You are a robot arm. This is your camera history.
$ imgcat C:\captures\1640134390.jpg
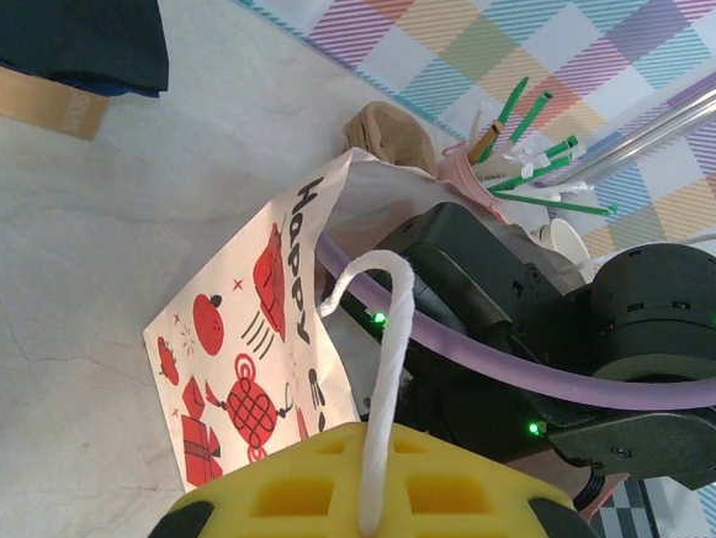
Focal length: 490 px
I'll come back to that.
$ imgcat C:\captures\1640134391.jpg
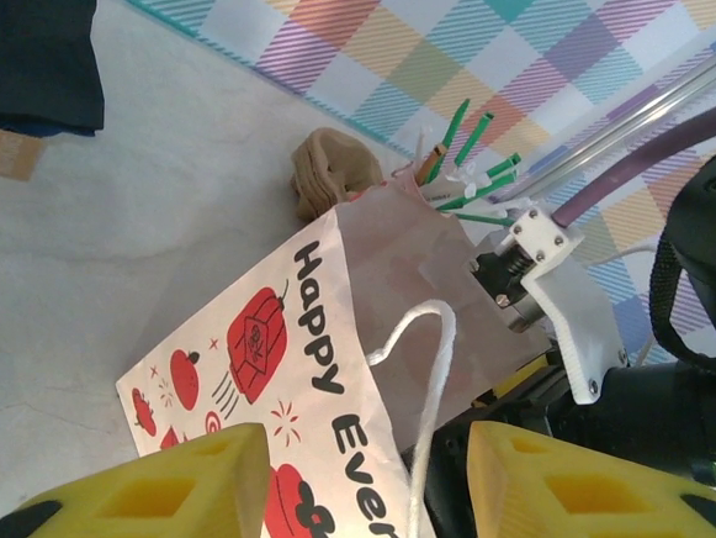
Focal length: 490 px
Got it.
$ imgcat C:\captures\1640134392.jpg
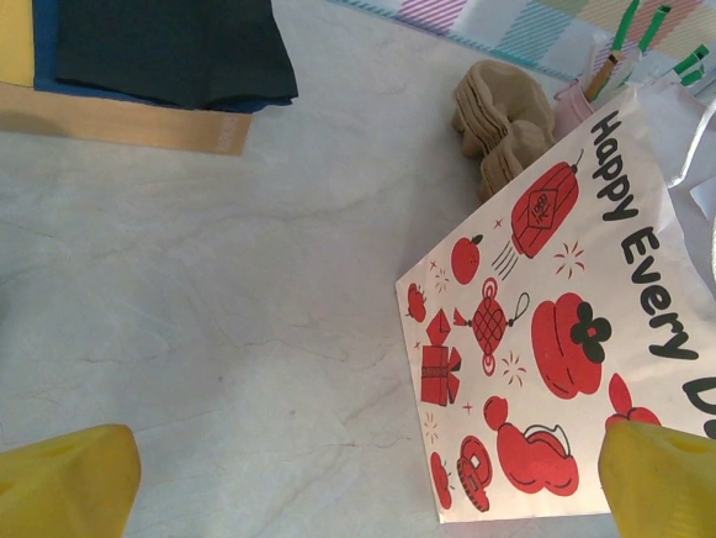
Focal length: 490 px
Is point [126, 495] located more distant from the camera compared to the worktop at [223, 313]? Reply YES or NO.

NO

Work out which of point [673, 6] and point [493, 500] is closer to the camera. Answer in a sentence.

The nearer one is point [493, 500].

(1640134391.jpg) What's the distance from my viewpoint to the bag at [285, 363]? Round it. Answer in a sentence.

Its depth is about 22cm.

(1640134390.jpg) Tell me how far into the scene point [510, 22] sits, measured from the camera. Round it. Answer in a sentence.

Point [510, 22] sits about 69cm away.

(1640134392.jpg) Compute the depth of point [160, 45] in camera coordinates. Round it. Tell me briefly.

Roughly 43cm.

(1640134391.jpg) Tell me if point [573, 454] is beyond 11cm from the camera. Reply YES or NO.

NO

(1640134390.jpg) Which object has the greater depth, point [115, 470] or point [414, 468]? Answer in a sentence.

Point [115, 470] is further away.

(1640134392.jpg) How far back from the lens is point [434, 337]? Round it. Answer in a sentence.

It's about 40cm away.

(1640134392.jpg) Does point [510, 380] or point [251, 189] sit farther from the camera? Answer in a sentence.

I'd go with point [251, 189].

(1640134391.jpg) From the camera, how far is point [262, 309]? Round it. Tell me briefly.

24cm.

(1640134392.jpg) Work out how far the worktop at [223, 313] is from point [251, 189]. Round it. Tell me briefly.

Straight line: 13cm.

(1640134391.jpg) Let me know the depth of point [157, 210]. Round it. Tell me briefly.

47cm.

